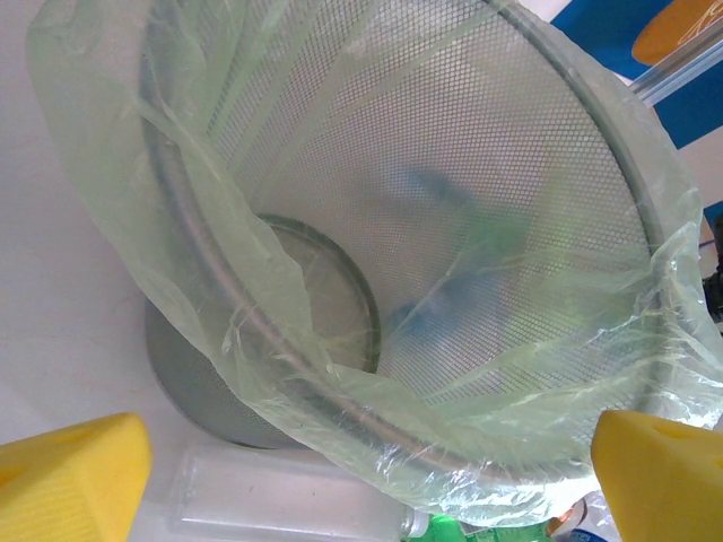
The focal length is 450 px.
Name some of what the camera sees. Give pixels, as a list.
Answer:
- long clear bottle (282,514)

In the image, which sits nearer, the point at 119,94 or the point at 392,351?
the point at 119,94

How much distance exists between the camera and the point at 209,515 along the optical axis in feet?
1.051

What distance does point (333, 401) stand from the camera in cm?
11.3

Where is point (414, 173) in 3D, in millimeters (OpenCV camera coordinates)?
(42, -78, 358)

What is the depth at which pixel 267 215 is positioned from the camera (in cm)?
43.4

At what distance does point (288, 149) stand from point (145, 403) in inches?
8.81

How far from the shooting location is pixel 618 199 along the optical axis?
260 millimetres

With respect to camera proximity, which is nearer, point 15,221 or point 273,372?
point 273,372

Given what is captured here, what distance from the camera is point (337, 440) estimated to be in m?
0.116

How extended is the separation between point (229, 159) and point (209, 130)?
52 millimetres

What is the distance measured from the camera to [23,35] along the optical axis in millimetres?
403

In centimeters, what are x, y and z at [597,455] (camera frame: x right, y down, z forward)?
(4.9, 3.9, 9.3)

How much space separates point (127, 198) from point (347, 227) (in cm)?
32.6

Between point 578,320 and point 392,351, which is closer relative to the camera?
point 578,320

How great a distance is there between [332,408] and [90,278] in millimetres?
319

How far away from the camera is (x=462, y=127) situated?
31.4 cm

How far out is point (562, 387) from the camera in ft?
0.684
